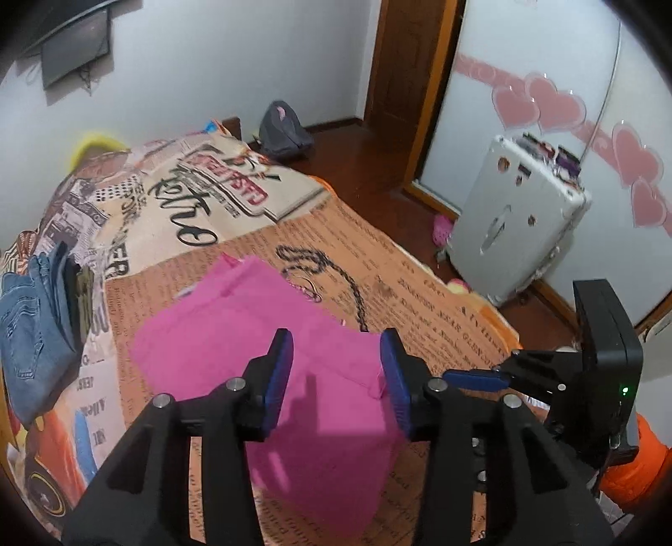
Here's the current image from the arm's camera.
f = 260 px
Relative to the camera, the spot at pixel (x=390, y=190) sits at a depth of 1435 mm.
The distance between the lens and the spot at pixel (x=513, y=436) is 46 mm.
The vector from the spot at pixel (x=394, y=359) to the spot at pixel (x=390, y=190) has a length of 1461 mm.
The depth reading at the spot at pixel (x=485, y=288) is 873 mm.
